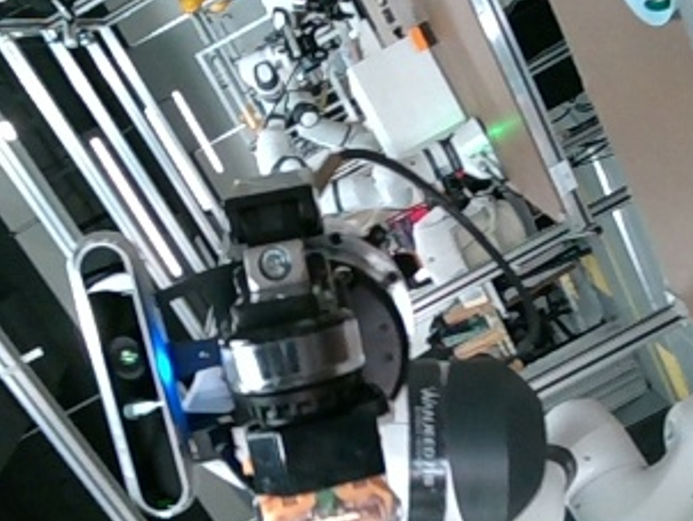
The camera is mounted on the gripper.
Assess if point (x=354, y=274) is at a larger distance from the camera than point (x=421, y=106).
nope
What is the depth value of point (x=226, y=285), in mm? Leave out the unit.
409
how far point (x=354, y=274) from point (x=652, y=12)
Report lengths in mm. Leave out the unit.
899
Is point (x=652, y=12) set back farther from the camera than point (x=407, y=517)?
yep
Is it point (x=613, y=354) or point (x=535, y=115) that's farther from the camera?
point (x=535, y=115)
